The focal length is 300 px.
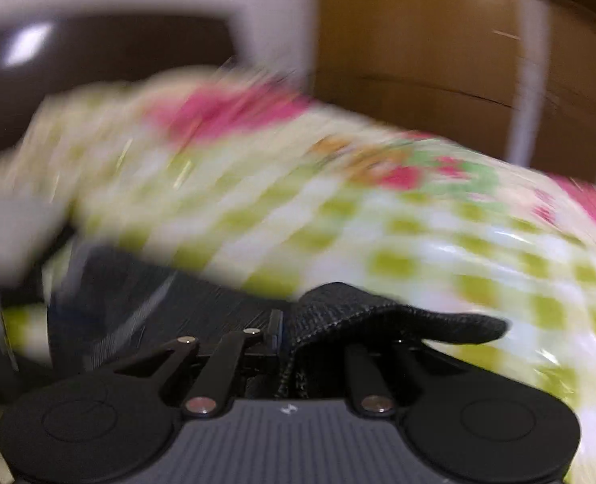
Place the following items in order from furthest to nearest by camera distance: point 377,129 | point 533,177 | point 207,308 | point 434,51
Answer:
point 434,51, point 377,129, point 533,177, point 207,308

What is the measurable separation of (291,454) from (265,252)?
322mm

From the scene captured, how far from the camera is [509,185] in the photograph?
2.056 feet

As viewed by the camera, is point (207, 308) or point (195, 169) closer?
point (207, 308)

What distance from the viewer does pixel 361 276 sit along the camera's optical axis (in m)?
0.33

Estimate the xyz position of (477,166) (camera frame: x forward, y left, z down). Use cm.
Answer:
(74.6, -53.0, -22.5)

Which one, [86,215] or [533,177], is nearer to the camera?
[86,215]

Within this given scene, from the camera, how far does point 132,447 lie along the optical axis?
0.126 feet

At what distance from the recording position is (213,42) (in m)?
1.18

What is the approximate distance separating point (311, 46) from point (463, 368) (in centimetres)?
255.0

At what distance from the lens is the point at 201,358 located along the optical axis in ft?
0.25

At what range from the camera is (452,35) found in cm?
149.9

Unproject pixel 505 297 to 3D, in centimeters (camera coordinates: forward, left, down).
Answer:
(29.7, -25.5, 6.6)

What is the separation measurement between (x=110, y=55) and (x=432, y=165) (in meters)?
1.14

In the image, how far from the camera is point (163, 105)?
804 millimetres

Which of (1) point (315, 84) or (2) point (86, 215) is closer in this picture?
(2) point (86, 215)

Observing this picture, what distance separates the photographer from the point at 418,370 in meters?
0.07

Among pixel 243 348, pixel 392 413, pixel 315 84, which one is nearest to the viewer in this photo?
pixel 392 413

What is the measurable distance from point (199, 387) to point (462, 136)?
2.29m

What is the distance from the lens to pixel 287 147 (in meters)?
0.80

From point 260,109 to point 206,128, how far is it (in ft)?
1.17

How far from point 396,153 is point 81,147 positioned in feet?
2.73

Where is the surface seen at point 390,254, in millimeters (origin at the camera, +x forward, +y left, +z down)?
(370, -119, 16)
